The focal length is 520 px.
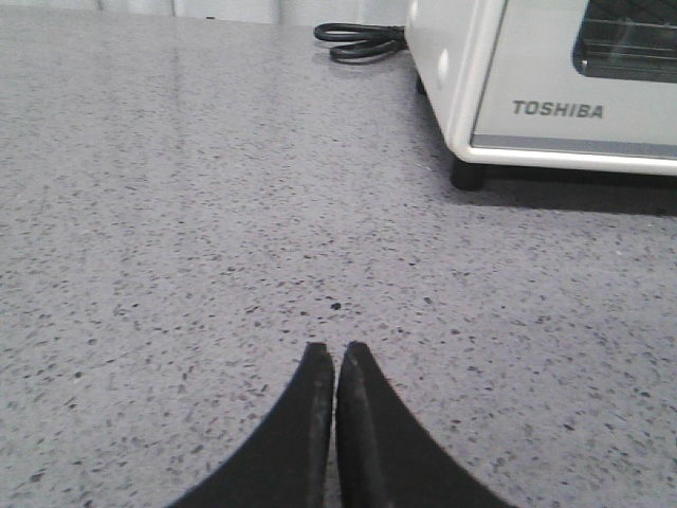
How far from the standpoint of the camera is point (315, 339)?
0.603 feet

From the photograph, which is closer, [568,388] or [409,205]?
[568,388]

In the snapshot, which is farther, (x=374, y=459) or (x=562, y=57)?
(x=562, y=57)

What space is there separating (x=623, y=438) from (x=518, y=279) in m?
0.073

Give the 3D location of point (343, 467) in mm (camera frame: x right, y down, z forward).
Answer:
(1, 45, 100)

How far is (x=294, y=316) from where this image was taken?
192 millimetres

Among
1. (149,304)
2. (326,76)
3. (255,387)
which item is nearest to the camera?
(255,387)

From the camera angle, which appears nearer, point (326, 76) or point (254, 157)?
point (254, 157)

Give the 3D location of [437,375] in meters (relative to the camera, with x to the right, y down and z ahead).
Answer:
(0.033, 0.047, 0.173)

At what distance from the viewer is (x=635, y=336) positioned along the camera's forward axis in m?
0.193

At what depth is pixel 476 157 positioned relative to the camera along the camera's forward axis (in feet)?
0.778

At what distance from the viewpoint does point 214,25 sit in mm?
513

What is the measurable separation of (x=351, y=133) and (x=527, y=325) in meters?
0.175

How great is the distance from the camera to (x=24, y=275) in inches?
7.95

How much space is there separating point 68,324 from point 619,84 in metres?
0.234

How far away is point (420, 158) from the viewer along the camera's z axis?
305mm

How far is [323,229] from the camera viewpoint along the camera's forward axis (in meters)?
0.239

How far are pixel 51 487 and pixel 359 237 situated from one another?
0.474 ft

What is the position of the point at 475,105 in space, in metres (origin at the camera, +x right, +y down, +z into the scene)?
(0.061, -0.057, 0.232)

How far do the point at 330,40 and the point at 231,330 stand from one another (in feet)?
1.176

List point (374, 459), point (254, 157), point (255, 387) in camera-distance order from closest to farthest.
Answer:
point (374, 459), point (255, 387), point (254, 157)

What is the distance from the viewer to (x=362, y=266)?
219 mm

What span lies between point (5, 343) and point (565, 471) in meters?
0.179
